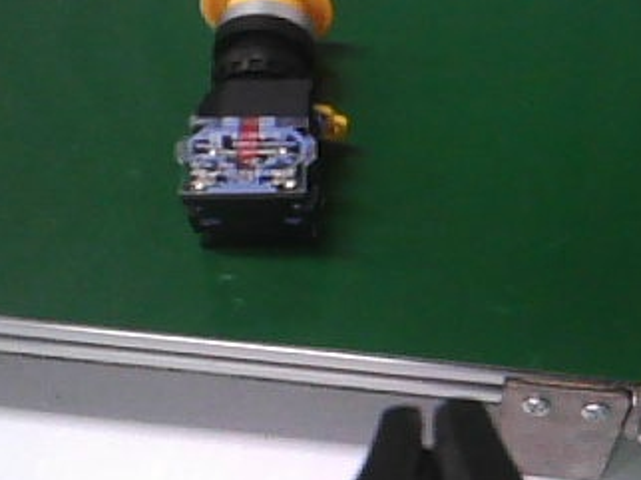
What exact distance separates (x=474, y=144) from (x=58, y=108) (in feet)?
0.415

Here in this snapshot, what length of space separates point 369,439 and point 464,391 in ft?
0.219

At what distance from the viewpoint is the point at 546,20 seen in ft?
1.019

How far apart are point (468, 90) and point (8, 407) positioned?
7.09 inches

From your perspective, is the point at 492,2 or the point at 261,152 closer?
the point at 261,152

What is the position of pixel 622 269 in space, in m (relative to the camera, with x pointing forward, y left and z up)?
(0.264, -0.083, -0.008)

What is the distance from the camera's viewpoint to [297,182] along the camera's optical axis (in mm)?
256

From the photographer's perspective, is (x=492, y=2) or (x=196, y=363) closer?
(x=196, y=363)

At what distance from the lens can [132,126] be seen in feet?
0.993

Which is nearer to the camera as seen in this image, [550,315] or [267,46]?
[550,315]

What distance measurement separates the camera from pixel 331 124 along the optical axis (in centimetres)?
28.7

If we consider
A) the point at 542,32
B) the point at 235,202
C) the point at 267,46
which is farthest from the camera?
the point at 542,32

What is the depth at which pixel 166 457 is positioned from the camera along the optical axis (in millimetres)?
322

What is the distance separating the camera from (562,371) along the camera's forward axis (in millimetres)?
250

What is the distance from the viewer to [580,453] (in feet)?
0.927

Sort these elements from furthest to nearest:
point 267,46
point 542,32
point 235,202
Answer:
point 542,32, point 267,46, point 235,202

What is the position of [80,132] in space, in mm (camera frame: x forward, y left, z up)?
(303, 71, 32)

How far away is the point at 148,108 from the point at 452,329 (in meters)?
0.117

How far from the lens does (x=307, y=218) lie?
265 millimetres

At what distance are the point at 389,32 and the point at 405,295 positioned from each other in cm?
9.4

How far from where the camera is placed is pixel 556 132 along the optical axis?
289 millimetres

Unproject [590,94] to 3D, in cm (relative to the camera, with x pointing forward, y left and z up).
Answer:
(29.5, -8.3, 4.5)

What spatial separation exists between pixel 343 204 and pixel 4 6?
0.135 m
